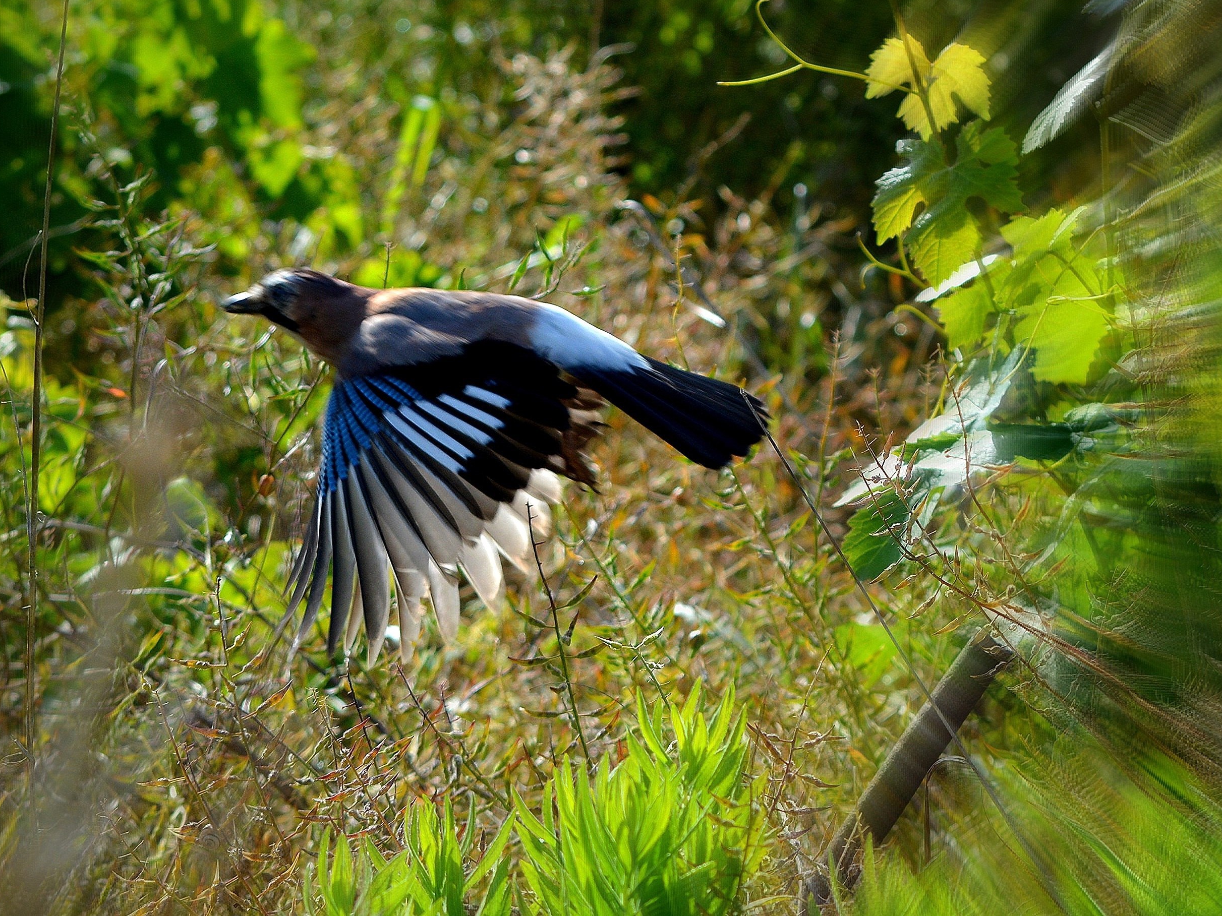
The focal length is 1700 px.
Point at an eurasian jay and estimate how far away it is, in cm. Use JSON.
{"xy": [461, 437], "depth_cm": 113.3}
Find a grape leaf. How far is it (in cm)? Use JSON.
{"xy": [946, 196], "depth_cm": 92.2}
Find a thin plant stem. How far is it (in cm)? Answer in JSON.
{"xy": [37, 386], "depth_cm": 86.0}
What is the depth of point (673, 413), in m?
1.15
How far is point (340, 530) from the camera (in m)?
1.07
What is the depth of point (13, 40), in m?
1.68
